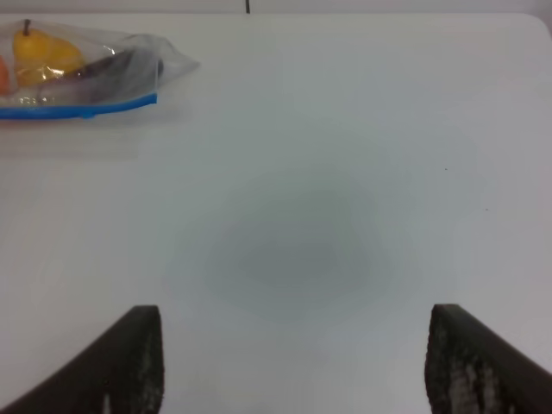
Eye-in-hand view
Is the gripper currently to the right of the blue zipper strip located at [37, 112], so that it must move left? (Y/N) Y.
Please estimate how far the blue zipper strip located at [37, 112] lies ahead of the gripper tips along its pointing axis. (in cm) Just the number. 34.5
